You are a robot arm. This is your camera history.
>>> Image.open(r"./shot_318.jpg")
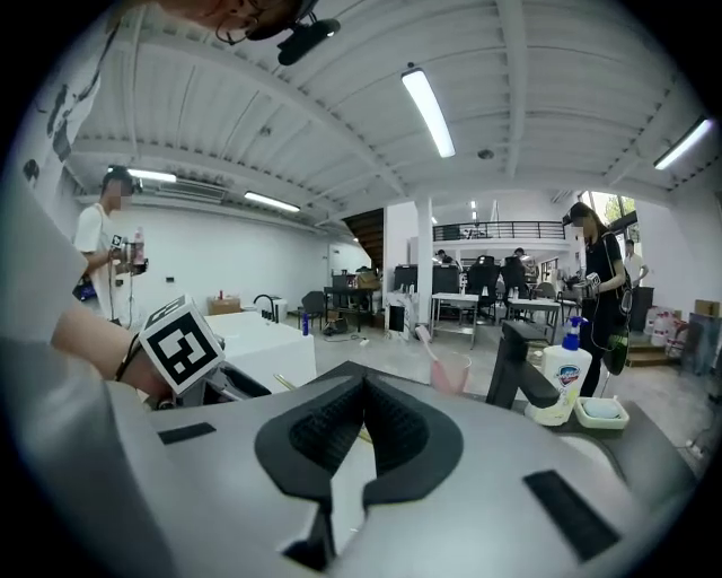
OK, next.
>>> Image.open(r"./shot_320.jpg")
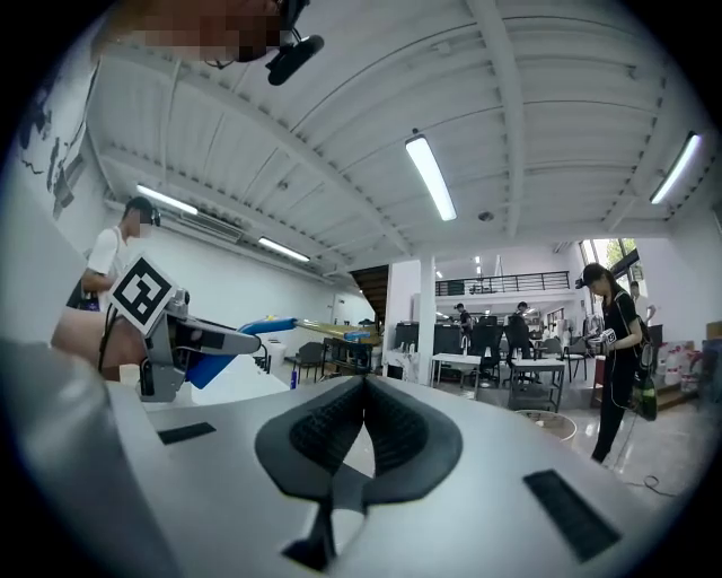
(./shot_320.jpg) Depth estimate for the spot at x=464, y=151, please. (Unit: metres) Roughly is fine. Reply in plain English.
The depth of the spot at x=464, y=151 is 1.5 meters.

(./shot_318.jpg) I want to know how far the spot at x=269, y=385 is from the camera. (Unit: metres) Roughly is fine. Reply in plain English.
Along the camera's viewing axis, the spot at x=269, y=385 is 1.1 meters out.

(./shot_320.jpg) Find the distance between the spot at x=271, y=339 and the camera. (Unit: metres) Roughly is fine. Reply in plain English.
The spot at x=271, y=339 has a depth from the camera of 4.7 meters.

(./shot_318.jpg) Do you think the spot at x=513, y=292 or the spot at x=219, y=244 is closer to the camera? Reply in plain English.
Out of the spot at x=513, y=292 and the spot at x=219, y=244, closest to the camera is the spot at x=513, y=292.

